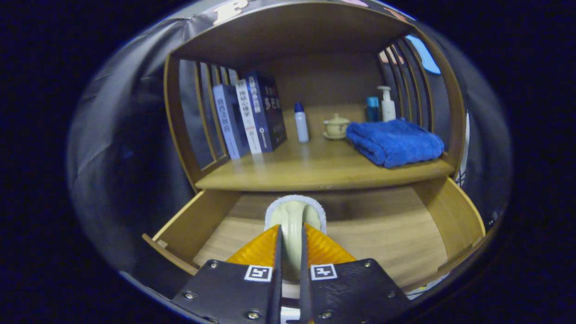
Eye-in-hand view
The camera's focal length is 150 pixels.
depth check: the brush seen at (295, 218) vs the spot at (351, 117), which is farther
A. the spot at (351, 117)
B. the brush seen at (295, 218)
A
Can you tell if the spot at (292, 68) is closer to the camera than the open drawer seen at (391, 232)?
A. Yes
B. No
B
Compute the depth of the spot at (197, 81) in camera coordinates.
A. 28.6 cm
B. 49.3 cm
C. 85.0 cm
A
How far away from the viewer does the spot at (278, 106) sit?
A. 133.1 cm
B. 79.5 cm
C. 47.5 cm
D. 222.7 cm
C
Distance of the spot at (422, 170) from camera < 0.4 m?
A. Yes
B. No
A
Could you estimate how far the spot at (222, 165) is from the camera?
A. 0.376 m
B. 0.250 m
A
